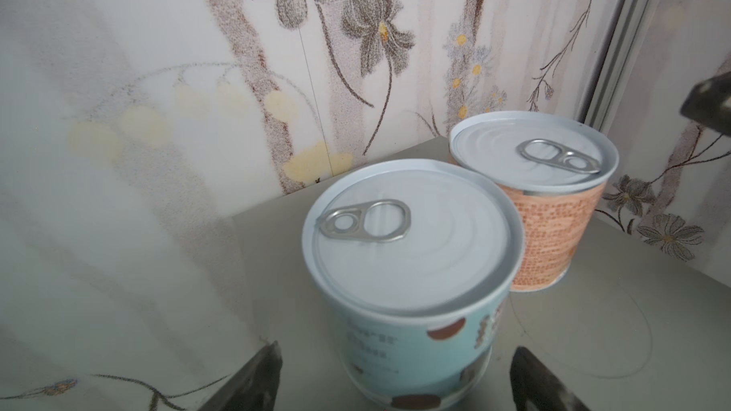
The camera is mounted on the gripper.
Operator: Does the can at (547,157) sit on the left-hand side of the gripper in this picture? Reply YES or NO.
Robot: NO
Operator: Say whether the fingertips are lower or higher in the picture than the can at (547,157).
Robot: lower
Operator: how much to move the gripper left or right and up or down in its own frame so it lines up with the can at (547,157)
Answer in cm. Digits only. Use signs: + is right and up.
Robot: 7.2, 4.9
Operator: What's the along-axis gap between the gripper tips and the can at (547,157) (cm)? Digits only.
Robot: 5.7
